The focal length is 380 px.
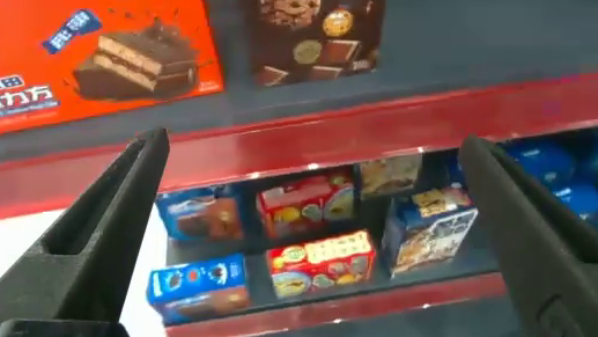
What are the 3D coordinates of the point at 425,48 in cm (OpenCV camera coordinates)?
(9.2, -8.8, 28.0)

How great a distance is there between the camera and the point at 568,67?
26.0 cm

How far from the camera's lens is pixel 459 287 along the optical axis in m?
0.586

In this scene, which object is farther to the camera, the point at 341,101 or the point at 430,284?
the point at 430,284

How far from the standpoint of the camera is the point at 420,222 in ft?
1.560

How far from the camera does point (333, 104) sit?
0.252 metres

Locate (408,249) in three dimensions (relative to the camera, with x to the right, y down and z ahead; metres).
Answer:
(0.150, 0.111, 0.524)

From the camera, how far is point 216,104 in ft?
0.832

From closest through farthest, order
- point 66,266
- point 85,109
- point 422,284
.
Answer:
point 66,266 < point 85,109 < point 422,284

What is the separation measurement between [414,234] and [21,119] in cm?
43.2

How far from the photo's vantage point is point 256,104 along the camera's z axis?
25.2 centimetres

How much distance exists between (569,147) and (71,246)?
689mm

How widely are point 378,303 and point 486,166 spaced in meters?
0.522

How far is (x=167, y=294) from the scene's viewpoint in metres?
0.500

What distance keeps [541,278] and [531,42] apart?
0.823ft

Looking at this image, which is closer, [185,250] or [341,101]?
[341,101]

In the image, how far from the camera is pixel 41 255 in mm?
76

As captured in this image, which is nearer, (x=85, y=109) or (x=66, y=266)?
(x=66, y=266)

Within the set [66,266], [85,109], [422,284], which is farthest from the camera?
[422,284]

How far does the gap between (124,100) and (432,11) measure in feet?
0.815

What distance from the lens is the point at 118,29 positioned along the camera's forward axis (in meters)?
0.212

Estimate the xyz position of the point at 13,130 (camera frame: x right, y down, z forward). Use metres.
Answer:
(-0.192, -0.026, 0.245)
